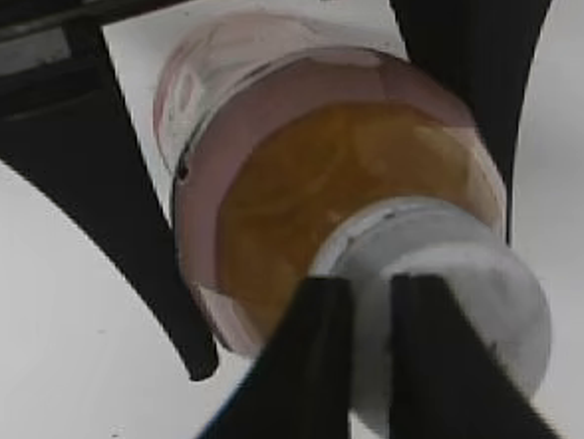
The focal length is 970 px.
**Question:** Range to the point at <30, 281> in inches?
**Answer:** 12.6

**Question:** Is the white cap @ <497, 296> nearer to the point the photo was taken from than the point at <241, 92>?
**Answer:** yes

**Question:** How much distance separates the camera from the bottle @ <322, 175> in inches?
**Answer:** 5.7

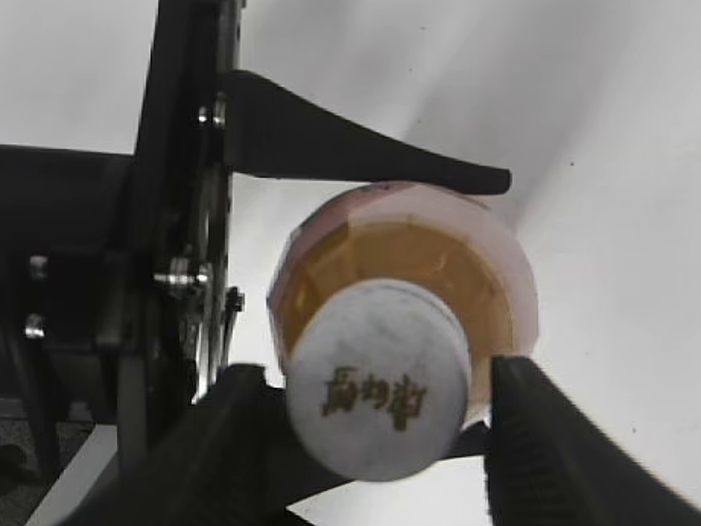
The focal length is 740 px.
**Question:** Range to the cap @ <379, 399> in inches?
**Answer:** 4.2

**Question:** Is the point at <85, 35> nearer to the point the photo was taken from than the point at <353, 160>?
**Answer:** no

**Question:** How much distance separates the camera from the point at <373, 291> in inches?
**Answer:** 4.4

